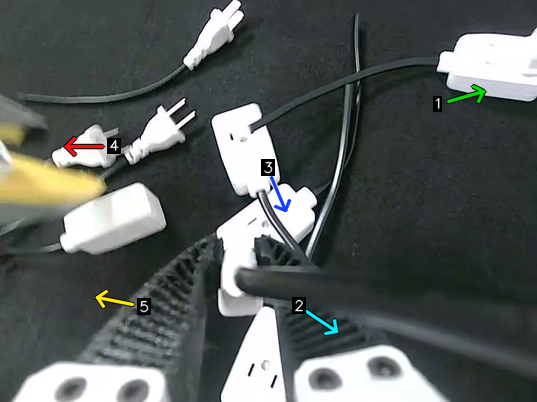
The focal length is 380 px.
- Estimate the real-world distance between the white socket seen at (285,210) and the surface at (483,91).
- around 13.7 cm
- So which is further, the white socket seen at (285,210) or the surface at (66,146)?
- the surface at (66,146)
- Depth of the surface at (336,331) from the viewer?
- around 8.9 cm
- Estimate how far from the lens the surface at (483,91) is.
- around 22.3 cm
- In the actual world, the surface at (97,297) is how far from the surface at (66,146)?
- around 10.8 cm
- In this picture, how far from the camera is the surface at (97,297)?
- around 22.4 cm
